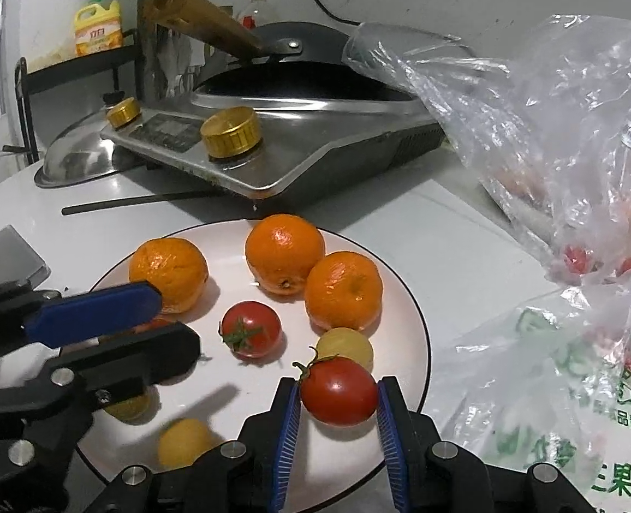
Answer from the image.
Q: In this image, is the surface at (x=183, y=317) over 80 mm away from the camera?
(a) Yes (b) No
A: a
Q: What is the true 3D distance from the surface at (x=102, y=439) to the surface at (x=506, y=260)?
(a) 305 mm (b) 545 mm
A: a
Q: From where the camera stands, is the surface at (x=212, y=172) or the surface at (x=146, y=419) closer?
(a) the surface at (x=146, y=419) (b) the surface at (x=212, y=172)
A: a
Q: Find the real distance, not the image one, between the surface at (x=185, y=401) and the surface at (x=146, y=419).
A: 21 mm
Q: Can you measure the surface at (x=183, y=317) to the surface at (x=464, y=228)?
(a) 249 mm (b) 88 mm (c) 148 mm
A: a
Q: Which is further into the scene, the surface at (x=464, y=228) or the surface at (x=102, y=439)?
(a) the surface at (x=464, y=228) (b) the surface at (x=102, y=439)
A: a
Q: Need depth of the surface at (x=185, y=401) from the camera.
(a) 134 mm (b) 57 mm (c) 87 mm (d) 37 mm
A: a
